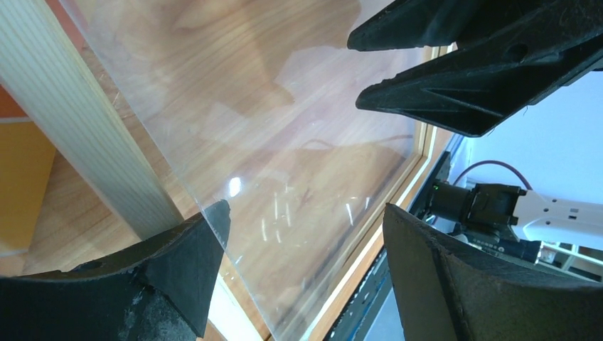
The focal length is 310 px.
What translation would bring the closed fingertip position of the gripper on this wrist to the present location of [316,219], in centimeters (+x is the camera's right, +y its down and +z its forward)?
(1.0, 2.5, 13.3)

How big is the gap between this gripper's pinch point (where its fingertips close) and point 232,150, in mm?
65

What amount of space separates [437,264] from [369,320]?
44.0 cm

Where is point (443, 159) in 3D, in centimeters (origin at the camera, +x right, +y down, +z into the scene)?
(26.0, -2.7, 58.4)

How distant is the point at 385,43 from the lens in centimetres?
19.9

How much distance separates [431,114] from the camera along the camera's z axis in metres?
0.18

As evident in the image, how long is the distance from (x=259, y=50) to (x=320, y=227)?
0.17m

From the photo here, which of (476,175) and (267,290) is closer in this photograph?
(267,290)

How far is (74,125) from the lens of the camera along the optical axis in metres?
0.09

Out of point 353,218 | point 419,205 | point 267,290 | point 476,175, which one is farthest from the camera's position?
point 476,175

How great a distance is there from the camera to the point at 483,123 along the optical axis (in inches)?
7.14

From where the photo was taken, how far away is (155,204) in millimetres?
115

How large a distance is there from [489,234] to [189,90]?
48.6cm

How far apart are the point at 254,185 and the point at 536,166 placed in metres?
0.80

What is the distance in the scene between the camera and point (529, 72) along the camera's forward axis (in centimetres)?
14.7

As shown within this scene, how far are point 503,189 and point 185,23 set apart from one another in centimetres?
50.2

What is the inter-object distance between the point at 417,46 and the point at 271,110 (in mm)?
107

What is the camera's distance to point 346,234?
1.101 ft

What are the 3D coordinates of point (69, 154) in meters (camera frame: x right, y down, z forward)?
(-0.072, -0.006, 0.092)

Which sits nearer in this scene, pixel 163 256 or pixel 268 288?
pixel 163 256

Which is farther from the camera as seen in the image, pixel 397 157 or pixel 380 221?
pixel 397 157

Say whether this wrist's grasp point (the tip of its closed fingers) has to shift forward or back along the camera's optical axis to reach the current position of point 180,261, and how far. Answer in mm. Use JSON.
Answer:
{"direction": "back", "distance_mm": 57}

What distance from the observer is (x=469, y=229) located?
0.49 metres

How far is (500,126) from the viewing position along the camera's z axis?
2.372 feet

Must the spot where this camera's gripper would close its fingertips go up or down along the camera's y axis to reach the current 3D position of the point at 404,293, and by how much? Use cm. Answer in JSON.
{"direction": "down", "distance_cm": 2.8}

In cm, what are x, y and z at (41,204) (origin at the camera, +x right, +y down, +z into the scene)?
(-10.3, 1.2, 11.8)

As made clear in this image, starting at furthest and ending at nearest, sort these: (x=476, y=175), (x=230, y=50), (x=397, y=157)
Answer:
(x=476, y=175) → (x=397, y=157) → (x=230, y=50)
